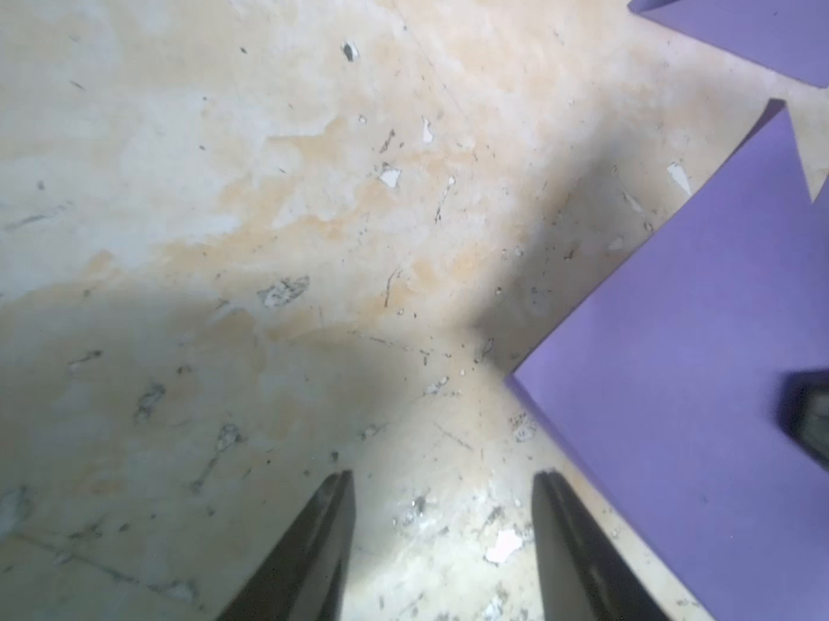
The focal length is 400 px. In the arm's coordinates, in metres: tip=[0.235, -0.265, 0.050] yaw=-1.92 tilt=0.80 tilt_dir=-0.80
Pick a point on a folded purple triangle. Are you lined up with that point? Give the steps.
Folded purple triangle: at (792, 4)
Going straight down, the gripper lands at: (400, 457)
Gap right in the picture ~ 0.217 m
Gap up in the picture ~ 0.222 m
Picture right, in the arm's axes = (cos(yaw), sin(yaw)) = (cos(-1.92), sin(-1.92)) = (-0.342, -0.940)
Picture up, in the arm's axes = (-sin(yaw), cos(yaw)) = (0.940, -0.342)
Move = gap right * picture right + gap up * picture up = 0.217 * (-0.342, -0.940) + 0.222 * (0.940, -0.342) = (0.134, -0.280) m
Goal = tip + move = (0.235, -0.265) + (0.134, -0.280) = (0.369, -0.545) m
Distance to move = sqrt(0.134**2 + (-0.280)**2) = 0.310 m
Lined up (within 0.02 m)? 0.310 >= 0.02, so no
